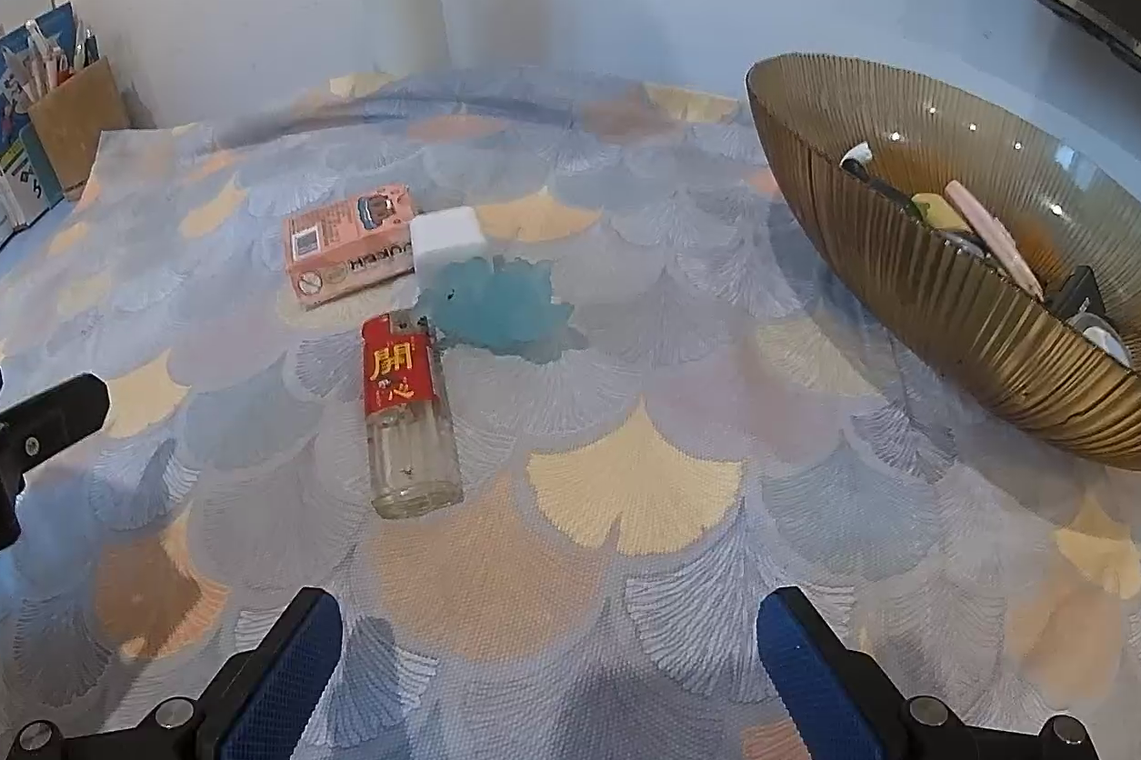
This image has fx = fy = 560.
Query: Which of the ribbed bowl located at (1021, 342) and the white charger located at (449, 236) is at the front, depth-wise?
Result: The ribbed bowl, by the look of it.
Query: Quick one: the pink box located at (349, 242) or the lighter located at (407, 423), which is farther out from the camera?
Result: The farther one is the pink box.
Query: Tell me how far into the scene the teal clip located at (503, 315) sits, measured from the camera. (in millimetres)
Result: Depth: 177 millimetres.
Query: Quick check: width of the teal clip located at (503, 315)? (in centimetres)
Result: 3.2 centimetres, roughly.
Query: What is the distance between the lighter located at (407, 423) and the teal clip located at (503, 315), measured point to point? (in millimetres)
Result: My estimate is 48 millimetres.
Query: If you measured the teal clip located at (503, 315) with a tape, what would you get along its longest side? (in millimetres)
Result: It's about 52 millimetres long.
